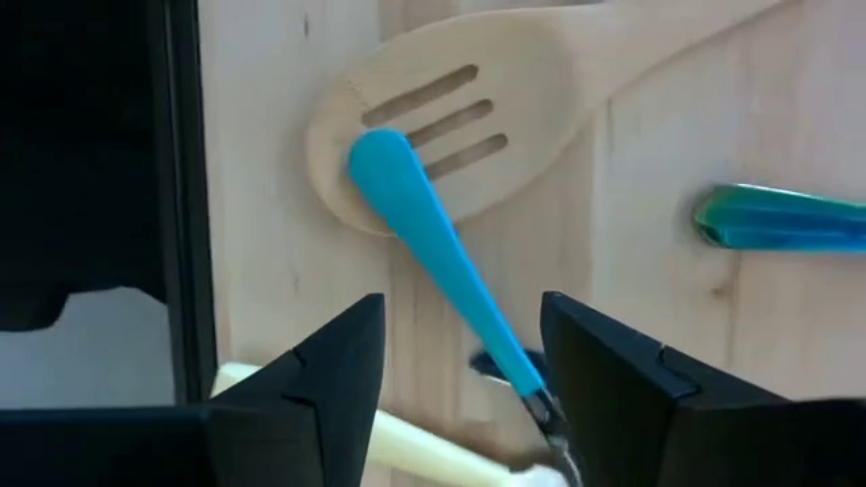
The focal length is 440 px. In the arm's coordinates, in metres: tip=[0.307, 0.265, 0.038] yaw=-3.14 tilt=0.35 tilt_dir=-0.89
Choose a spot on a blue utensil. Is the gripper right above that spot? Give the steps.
Blue utensil: pixel (440, 277)
Where the gripper would land: (487, 288)
Offset right in the image: about -0.015 m
Offset up in the image: about 0.003 m
Image right, in the arm's axes = (cos(yaw), sin(yaw)) = (cos(-3.14), sin(-3.14)) = (-1.000, -0.002)
Image up, in the arm's axes = (-sin(yaw), cos(yaw)) = (0.002, -1.000)
Move = offset right * image right + offset up * image up = -0.015 * (-1.000, -0.002) + 0.003 * (0.002, -1.000) = (0.015, -0.003) m
Target = tip + move = (0.307, 0.265) + (0.015, -0.003) = (0.322, 0.262) m
Distance to move = sqrt(0.015^2 + (-0.003)^2) = 0.015 m
Lined up (within 0.02 m)? 0.015 < 0.02, so yes
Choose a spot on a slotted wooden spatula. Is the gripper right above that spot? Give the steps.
Slotted wooden spatula: pixel (448, 117)
Where the gripper would land: (487, 288)
Offset right in the image: about -0.014 m
Offset up in the image: about 0.056 m
Image right, in the arm's axes = (cos(yaw), sin(yaw)) = (cos(-3.14), sin(-3.14)) = (-1.000, -0.002)
Image up, in the arm's axes = (-sin(yaw), cos(yaw)) = (0.002, -1.000)
Move = offset right * image right + offset up * image up = -0.014 * (-1.000, -0.002) + 0.056 * (0.002, -1.000) = (0.014, -0.056) m
Target = tip + move = (0.307, 0.265) + (0.014, -0.056) = (0.321, 0.209) m
Distance to move = sqrt(0.014^2 + (-0.056)^2) = 0.058 m
Lined up (within 0.02 m)? 0.058 >= 0.02, so no
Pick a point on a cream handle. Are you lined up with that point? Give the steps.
Cream handle: pixel (406, 440)
Where the gripper would land: (487, 288)
Offset right in the image: about -0.027 m
Offset up in the image: about -0.056 m
Image right, in the arm's axes = (cos(yaw), sin(yaw)) = (cos(-3.14), sin(-3.14)) = (-1.000, -0.002)
Image up, in the arm's axes = (-sin(yaw), cos(yaw)) = (0.002, -1.000)
Move = offset right * image right + offset up * image up = -0.027 * (-1.000, -0.002) + (-0.056) * (0.002, -1.000) = (0.027, 0.056) m
Target = tip + move = (0.307, 0.265) + (0.027, 0.056) = (0.334, 0.321) m
Distance to move = sqrt(0.027^2 + 0.056^2) = 0.062 m
Lined up (within 0.02 m)? 0.062 >= 0.02, so no
